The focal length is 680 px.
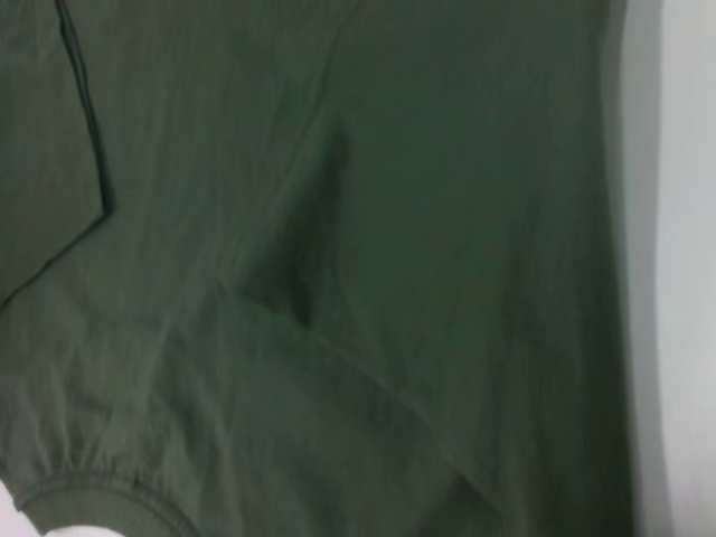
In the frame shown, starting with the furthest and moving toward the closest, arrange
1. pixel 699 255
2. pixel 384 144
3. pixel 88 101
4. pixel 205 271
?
pixel 88 101, pixel 205 271, pixel 384 144, pixel 699 255

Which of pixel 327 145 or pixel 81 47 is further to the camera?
pixel 81 47

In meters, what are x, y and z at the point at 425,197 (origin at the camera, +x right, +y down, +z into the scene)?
(0.022, -0.026, 0.241)

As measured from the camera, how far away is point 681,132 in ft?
0.627

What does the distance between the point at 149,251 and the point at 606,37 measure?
23.3 cm

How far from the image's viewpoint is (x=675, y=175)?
0.191 metres

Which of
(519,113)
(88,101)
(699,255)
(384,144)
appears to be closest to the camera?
(699,255)

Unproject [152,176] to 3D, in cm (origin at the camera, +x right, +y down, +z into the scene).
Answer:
(-10.8, -4.8, 34.6)

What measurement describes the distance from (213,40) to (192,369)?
156 millimetres

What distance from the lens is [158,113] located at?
1.141ft

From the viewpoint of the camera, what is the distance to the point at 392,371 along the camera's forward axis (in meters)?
0.242

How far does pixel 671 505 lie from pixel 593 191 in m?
0.090

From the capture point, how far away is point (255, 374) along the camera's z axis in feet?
0.933

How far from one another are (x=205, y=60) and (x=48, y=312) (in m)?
0.176

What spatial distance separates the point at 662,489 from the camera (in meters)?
0.187

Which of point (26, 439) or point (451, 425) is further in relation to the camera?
point (26, 439)

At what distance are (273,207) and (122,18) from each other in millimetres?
172

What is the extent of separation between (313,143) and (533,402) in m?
0.136

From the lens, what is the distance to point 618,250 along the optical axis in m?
0.199

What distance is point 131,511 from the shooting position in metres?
0.327

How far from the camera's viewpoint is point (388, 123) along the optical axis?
0.836ft

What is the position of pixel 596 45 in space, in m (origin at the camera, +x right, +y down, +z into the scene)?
(0.070, -0.068, 0.207)

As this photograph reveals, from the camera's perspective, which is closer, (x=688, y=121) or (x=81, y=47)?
(x=688, y=121)
